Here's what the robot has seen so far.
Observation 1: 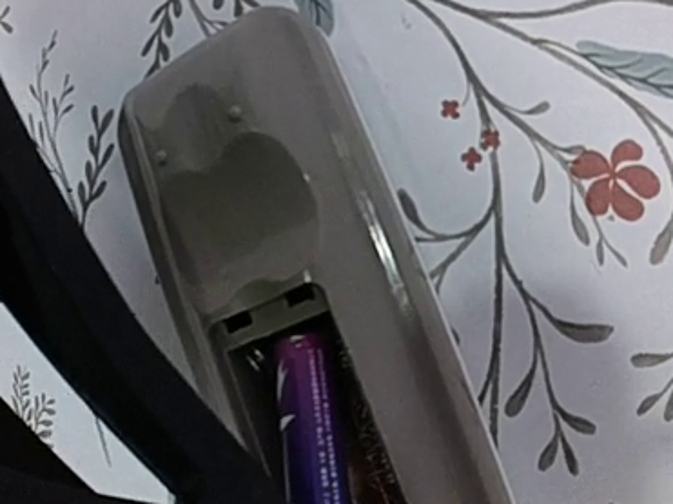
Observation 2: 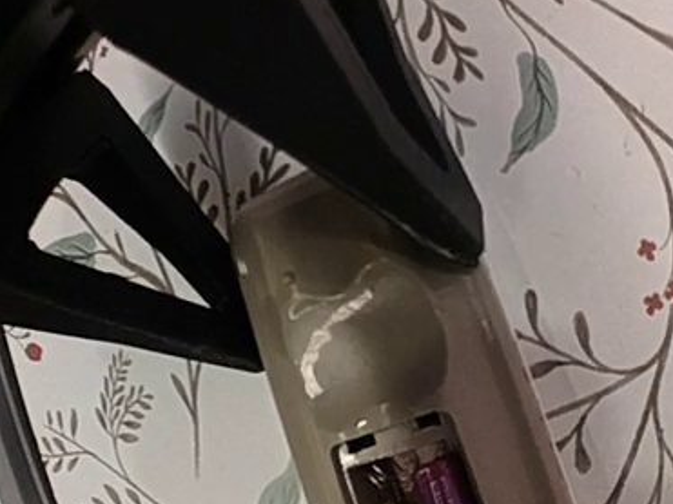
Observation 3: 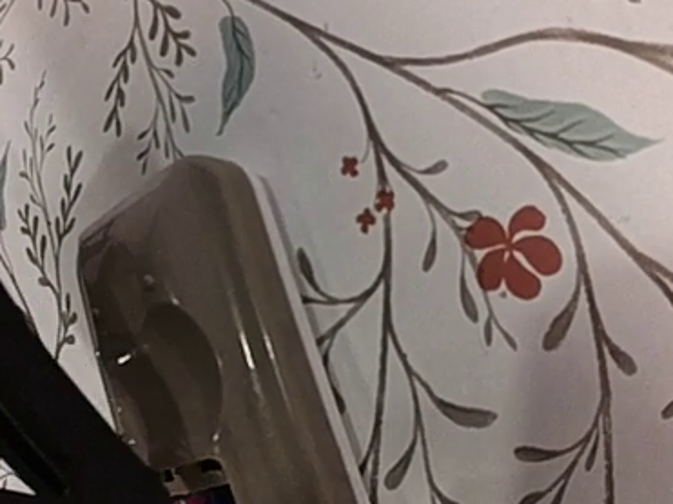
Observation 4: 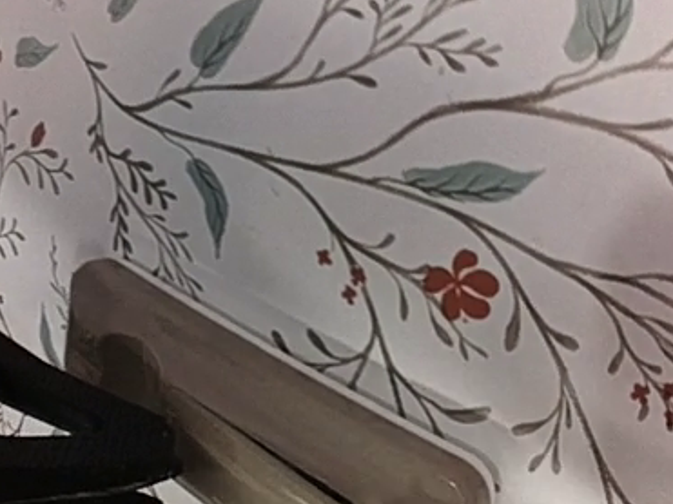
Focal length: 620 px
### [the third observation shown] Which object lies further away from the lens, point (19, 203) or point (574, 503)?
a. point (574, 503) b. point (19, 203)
b. point (19, 203)

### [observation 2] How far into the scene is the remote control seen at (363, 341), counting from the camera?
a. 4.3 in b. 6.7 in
a. 4.3 in

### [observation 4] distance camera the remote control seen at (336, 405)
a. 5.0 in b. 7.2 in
a. 5.0 in

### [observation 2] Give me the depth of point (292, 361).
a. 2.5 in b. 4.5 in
b. 4.5 in

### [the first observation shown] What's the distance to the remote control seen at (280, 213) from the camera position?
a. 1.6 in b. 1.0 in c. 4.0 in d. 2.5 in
c. 4.0 in

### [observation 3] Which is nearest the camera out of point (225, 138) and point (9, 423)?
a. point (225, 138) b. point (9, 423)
b. point (9, 423)

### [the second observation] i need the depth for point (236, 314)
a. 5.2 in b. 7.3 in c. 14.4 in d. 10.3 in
a. 5.2 in

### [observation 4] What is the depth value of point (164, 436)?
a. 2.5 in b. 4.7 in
b. 4.7 in

